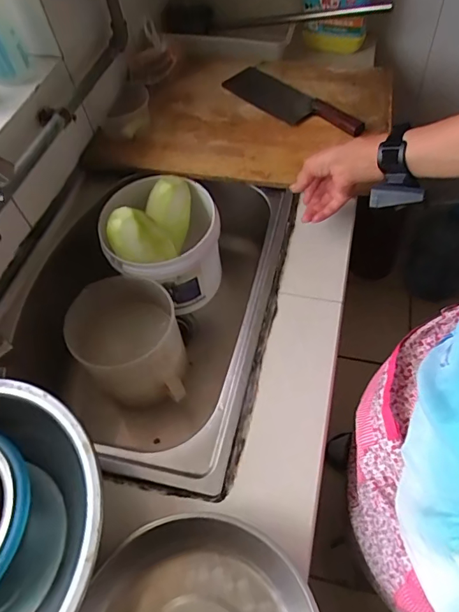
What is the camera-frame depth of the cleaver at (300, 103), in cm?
89.5
